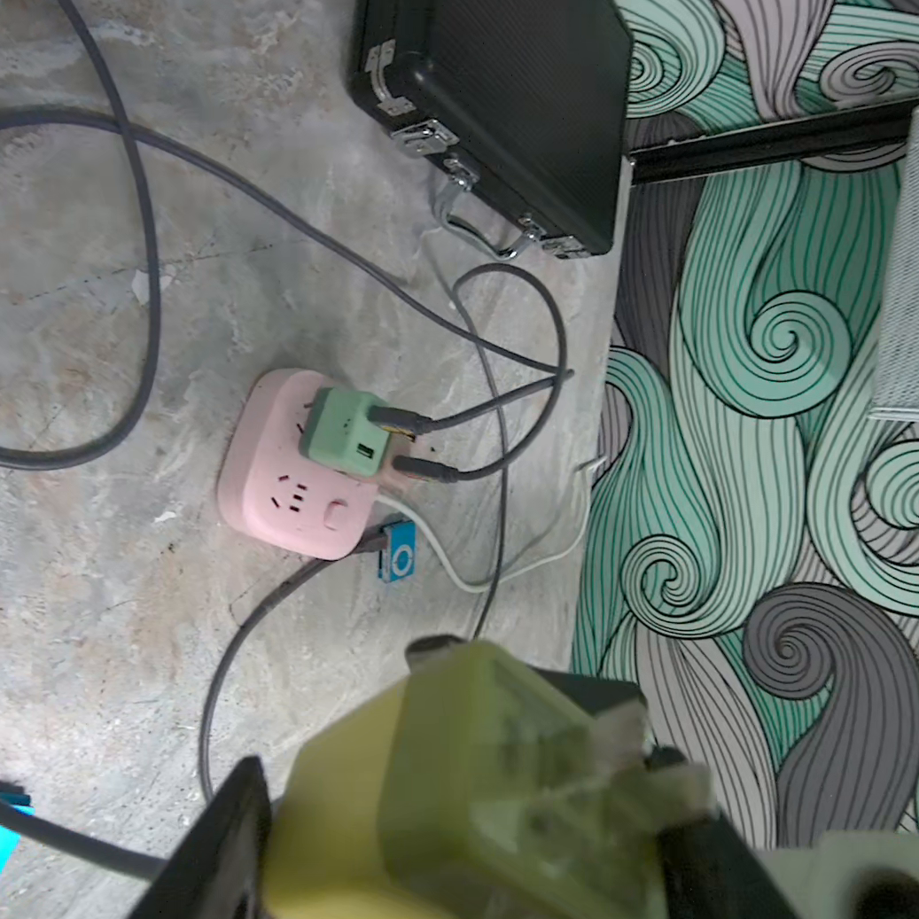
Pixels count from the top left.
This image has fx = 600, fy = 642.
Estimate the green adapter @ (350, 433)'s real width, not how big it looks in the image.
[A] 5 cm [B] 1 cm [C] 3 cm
[A] 5 cm
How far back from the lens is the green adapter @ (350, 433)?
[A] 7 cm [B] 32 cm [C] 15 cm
[B] 32 cm
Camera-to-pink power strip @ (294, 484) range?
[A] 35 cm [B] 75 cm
[A] 35 cm
